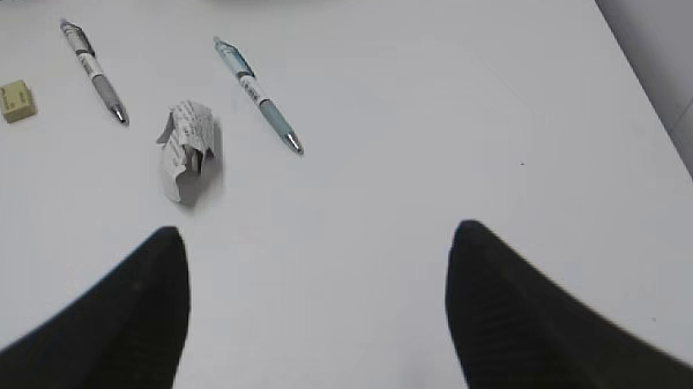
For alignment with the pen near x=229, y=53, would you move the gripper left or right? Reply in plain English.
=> Relative to the end effector, the pen near x=229, y=53 falls on the left.
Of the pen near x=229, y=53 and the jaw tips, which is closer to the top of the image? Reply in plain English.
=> The pen near x=229, y=53 is nearer the top of the image than the jaw tips.
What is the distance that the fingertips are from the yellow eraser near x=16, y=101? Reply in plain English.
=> Right now, the yellow eraser near x=16, y=101 is 40.9 cm from the gripper tips.
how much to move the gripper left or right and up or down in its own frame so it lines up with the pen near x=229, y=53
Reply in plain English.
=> The sideways and vertical offset from the gripper's axis to the pen near x=229, y=53 is 7.0 cm left and 5.2 cm down.
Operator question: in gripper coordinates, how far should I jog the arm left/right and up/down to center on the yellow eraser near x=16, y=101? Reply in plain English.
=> In gripper coordinates, pointing the fingers straight at the yellow eraser near x=16, y=101 calls for a shift of 23.1 cm left and 7.8 cm down.
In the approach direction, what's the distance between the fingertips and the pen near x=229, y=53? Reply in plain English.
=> The pen near x=229, y=53 lies ahead of the gripper tips, along the gripper axis, by 37.2 cm.
